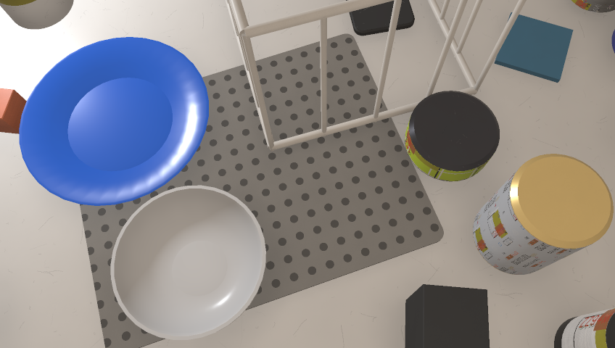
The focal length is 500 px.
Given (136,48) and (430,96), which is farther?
(136,48)

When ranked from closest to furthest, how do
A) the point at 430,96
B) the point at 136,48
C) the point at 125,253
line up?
the point at 125,253, the point at 430,96, the point at 136,48

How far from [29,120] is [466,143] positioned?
433mm

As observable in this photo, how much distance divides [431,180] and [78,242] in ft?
1.140

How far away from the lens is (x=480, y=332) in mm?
352

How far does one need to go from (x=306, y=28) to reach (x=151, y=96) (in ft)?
0.612

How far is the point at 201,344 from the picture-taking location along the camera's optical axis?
440 millimetres

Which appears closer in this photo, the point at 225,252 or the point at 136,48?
the point at 225,252

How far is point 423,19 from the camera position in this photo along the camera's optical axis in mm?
562

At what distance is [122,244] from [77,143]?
0.465 feet

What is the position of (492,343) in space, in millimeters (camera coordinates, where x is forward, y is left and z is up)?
(432, -161, -147)

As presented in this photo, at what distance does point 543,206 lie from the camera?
1.188ft

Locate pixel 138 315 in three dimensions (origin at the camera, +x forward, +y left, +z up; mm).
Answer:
(415, 141, -118)

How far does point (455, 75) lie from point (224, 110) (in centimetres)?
24.9

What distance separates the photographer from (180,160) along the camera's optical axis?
48.4cm

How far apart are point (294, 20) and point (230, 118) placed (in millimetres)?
205

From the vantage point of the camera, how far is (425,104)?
478mm

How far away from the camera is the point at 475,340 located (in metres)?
0.351

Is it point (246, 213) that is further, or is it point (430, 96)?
point (430, 96)

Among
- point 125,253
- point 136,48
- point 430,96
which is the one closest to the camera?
point 125,253

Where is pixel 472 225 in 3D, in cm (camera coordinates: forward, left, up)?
(47.1, -15.6, -4.9)

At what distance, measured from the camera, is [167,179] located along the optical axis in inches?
18.70

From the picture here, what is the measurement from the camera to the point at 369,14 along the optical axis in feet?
1.815
